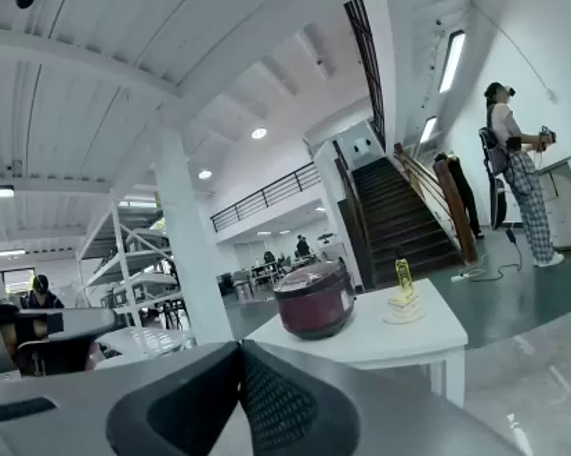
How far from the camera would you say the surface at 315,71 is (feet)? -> Approximately 21.0 ft
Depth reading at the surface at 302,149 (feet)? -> Approximately 25.0 ft
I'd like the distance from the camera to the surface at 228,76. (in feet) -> Approximately 5.2 ft
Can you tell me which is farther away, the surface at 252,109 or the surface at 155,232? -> The surface at 252,109
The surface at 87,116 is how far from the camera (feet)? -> Approximately 4.5 ft
